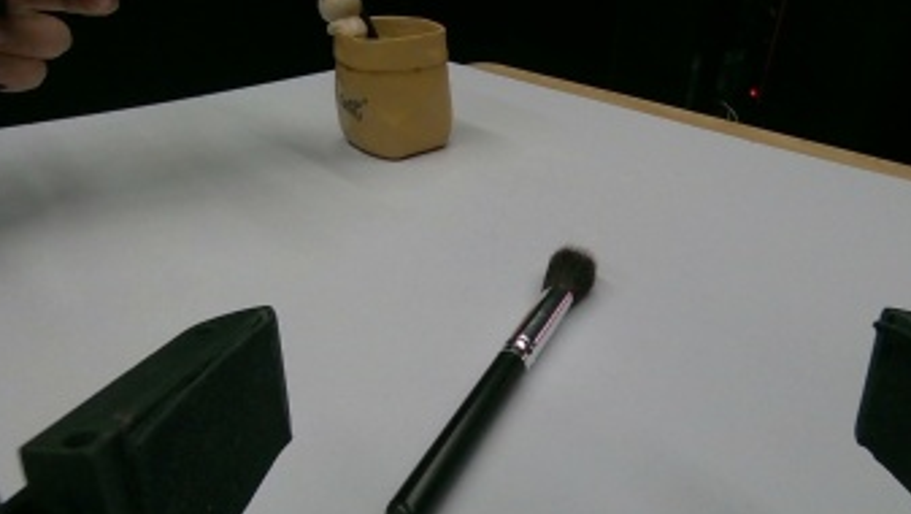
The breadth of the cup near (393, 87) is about 0.073 meters.
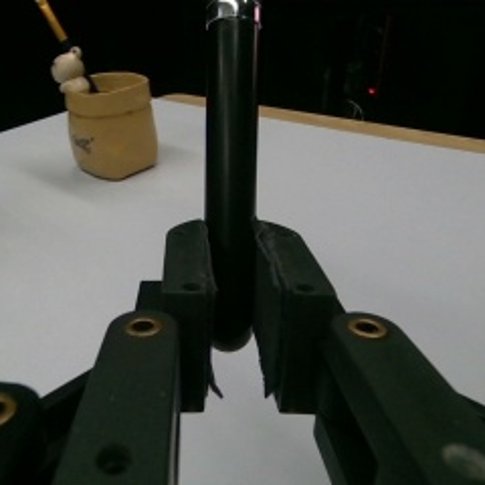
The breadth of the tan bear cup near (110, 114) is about 0.074 meters.
